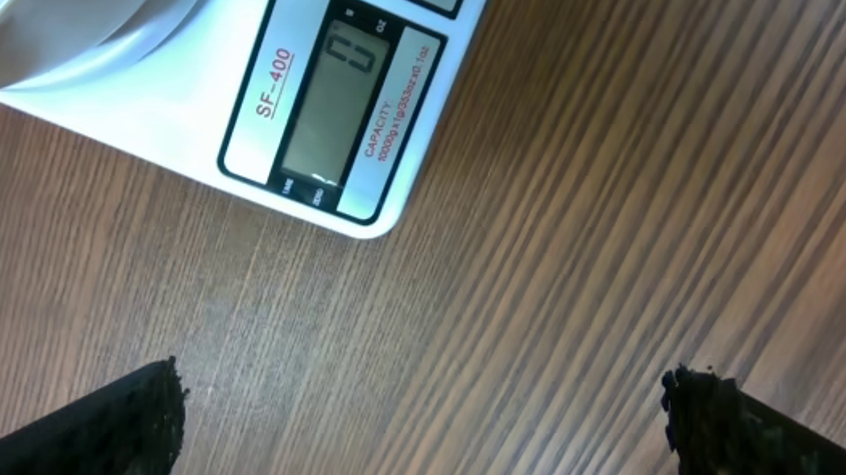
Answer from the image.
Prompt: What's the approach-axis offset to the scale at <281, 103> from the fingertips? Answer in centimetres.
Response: Approx. 9.4 centimetres.

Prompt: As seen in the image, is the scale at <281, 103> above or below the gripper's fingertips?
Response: In the image, the scale at <281, 103> is above the gripper's fingertips.

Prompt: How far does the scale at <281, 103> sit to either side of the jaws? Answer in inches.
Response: Estimate: 1.9 inches left.

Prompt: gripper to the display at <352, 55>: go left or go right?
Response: Left, I think.

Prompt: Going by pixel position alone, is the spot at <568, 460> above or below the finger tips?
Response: The spot at <568, 460> appears below the finger tips in the image.

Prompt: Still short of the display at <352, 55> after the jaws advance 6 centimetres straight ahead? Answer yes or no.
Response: yes

